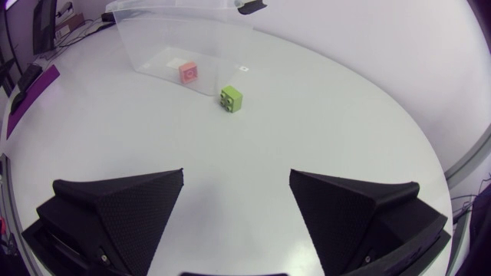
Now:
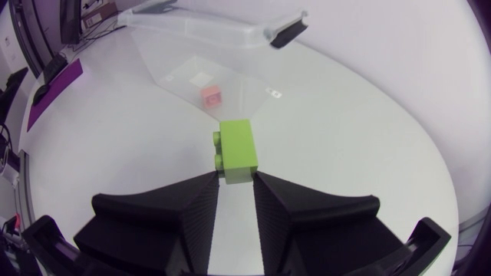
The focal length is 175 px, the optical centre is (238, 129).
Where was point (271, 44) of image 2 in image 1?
[240, 11]
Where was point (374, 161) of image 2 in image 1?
[342, 114]
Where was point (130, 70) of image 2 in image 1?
[107, 65]
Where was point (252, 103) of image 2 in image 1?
[225, 70]
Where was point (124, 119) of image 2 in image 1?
[107, 103]
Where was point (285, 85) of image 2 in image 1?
[252, 62]
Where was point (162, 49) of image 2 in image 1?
[146, 31]
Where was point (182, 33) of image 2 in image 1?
[171, 7]
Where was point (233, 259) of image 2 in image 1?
[230, 208]
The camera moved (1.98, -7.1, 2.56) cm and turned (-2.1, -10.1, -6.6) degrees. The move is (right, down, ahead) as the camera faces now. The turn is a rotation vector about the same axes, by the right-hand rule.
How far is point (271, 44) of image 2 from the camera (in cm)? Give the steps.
Same point in image 1: (240, 11)
Lens distortion: too large to triangulate
Estimated depth ≈ 14.9 cm
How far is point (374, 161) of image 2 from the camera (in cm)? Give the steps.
Same point in image 1: (342, 114)
Lens distortion: too large to triangulate
Estimated depth ≈ 24.4 cm
